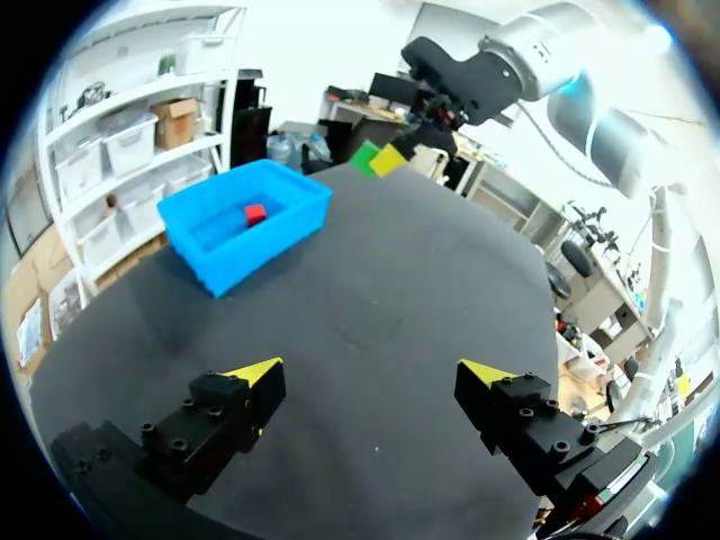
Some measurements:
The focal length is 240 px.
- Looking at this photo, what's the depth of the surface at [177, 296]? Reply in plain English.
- Relative to the camera, the surface at [177, 296] sits at a depth of 8.8 inches.
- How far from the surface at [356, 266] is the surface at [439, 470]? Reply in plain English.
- The distance of the surface at [439, 470] from the surface at [356, 266] is about 11.7 inches.
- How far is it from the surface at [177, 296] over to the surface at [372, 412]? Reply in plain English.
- The surface at [177, 296] and the surface at [372, 412] sit about 10.6 inches from each other.
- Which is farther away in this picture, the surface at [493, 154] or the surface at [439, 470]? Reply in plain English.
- In terms of distance to the camera, between the surface at [493, 154] and the surface at [439, 470] the larger belongs to the surface at [493, 154].
